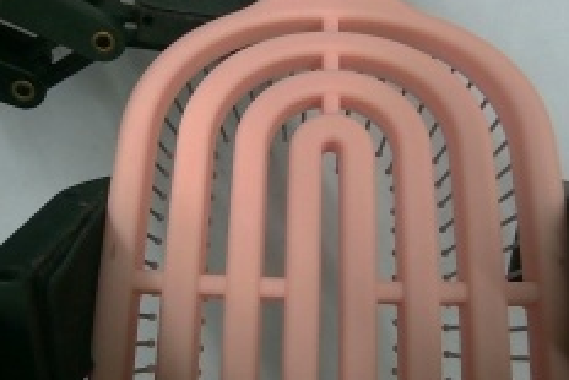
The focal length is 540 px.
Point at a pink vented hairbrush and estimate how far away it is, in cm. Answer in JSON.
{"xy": [342, 106], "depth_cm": 8.5}
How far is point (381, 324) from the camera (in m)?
0.150
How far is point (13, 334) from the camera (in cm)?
6.2
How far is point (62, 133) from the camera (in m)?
0.158
